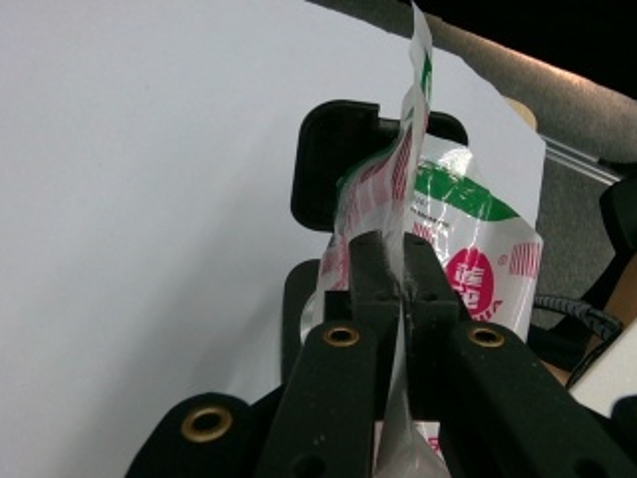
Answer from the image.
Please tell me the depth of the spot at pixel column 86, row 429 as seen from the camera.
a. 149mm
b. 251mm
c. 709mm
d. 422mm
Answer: b.
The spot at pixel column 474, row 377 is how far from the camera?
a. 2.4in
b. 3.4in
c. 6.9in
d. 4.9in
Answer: a.
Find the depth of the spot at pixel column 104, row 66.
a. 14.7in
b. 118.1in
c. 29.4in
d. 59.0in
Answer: a.
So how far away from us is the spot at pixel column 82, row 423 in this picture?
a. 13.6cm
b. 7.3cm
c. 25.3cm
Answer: c.
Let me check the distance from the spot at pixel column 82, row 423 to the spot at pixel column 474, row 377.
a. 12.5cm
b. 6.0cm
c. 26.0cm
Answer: c.
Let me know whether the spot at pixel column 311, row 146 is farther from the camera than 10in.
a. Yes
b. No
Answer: b.
